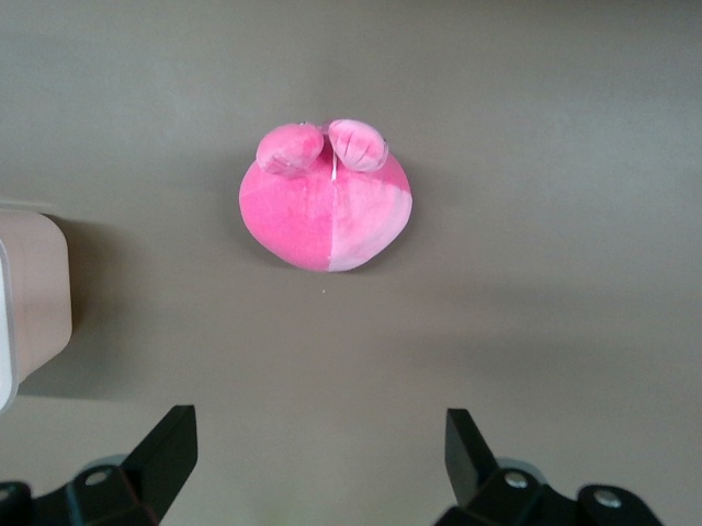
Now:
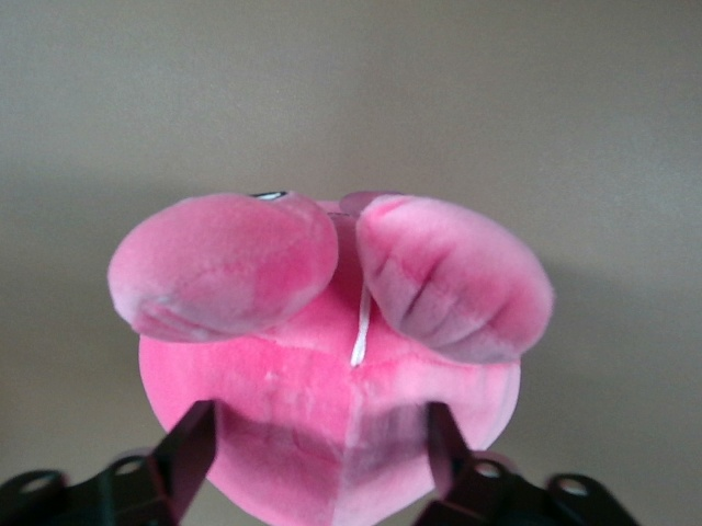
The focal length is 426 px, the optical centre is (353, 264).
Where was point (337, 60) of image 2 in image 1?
[311, 57]
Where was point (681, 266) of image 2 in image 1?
[497, 143]
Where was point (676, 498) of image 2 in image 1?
[516, 271]
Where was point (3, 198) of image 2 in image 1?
[144, 147]
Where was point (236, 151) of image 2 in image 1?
[264, 108]
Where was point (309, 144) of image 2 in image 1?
[301, 100]
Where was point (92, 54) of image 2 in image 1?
[187, 66]
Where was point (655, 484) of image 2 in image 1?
[504, 265]
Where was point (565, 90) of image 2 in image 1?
[425, 60]
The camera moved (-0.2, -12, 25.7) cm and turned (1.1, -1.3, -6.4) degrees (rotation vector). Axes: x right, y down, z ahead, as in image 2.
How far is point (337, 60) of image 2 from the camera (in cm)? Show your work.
Same point in image 1: (311, 57)
Lens distortion: small
With the camera's turn undone = (311, 57) rotated by (-1.1, 1.3, 6.4) degrees = (344, 64)
Parallax in x = 344 - 337 = 7 px, too small to triangulate
Estimated depth ~ 25.1 cm
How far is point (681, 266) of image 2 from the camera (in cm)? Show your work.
Same point in image 1: (497, 143)
Lens distortion: small
With the camera's turn undone = (497, 143) rotated by (-1.1, 1.3, 6.4) degrees = (519, 168)
Parallax in x = 519 - 681 = -162 px
Pixels from centre = 519 - 353 = 166 px
Depth = (focal length * move right - pixels from centre * move ahead) / parallax = (426 * (-0.2) - 166 * 25.7) / (-162) = (-85.2 - 4266.2) / (-162) = -4351.4 / (-162) = 26.9 cm
